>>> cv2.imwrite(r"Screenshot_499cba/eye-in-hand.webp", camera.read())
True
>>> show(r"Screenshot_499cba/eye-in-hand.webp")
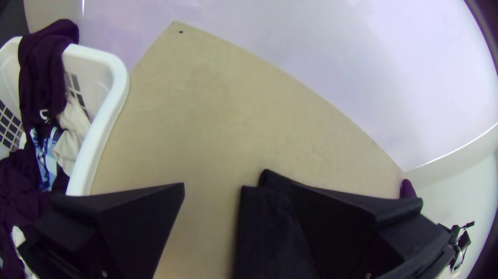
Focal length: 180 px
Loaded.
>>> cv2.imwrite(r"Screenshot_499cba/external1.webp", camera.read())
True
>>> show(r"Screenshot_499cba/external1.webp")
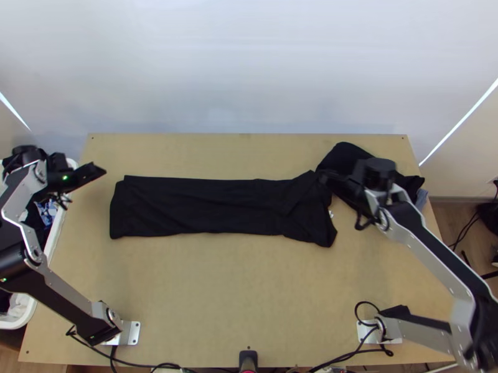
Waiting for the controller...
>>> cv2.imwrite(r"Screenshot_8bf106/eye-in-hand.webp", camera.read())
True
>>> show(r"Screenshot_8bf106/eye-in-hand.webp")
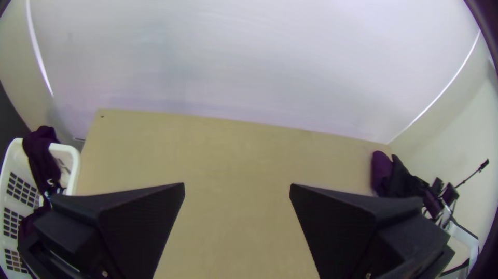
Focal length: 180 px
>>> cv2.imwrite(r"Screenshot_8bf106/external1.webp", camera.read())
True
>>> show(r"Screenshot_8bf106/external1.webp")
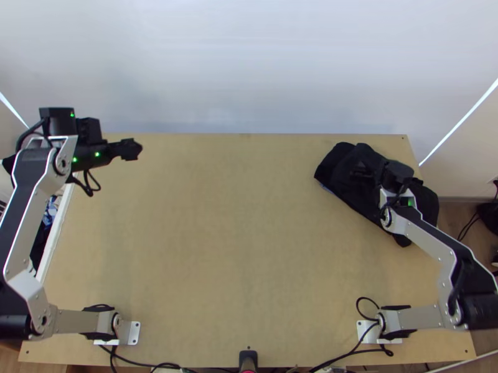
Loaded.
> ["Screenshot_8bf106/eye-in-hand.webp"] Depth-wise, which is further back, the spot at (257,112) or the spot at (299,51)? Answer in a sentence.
When the spot at (257,112) and the spot at (299,51) are compared by camera distance, the farther is the spot at (257,112).
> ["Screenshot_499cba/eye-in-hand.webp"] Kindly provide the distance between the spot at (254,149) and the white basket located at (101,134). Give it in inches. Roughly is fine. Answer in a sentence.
The spot at (254,149) and the white basket located at (101,134) sit about 7 inches from each other.
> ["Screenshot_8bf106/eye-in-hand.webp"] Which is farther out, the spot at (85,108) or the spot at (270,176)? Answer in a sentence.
Comparing the spot at (270,176) and the spot at (85,108), the more distant object is the spot at (85,108).
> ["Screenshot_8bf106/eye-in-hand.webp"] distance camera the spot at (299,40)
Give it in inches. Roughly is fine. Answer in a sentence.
The distance from the camera to the spot at (299,40) comes out to 15 inches.
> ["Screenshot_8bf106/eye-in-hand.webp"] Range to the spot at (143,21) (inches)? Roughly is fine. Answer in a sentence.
The camera is separated from the spot at (143,21) by 12 inches.
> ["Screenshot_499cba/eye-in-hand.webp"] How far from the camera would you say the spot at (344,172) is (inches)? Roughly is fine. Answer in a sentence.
Relative to the camera, the spot at (344,172) sits at a depth of 12 inches.
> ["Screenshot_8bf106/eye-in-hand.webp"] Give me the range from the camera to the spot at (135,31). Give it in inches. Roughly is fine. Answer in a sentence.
The distance from the camera to the spot at (135,31) is 13 inches.
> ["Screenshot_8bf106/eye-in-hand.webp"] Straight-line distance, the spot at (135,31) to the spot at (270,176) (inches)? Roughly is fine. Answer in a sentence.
As the crow flies, the spot at (135,31) to the spot at (270,176) is 19 inches.
